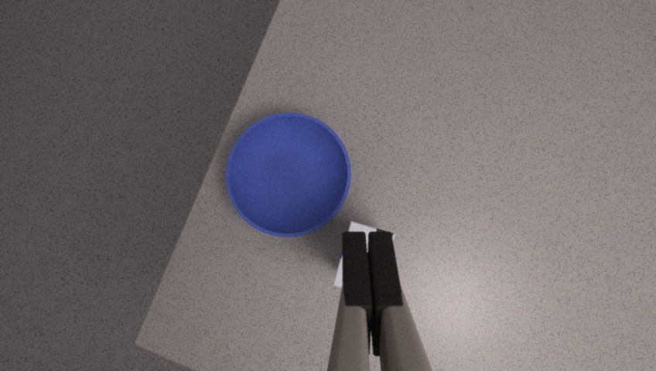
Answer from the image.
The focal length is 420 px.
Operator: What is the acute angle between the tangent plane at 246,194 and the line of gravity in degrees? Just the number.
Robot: 42
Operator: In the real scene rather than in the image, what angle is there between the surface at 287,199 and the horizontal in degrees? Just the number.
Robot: 0
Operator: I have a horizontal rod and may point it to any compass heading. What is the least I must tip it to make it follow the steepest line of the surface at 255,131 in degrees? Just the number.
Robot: 65
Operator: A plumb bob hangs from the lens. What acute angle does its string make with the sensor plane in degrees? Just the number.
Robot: 83
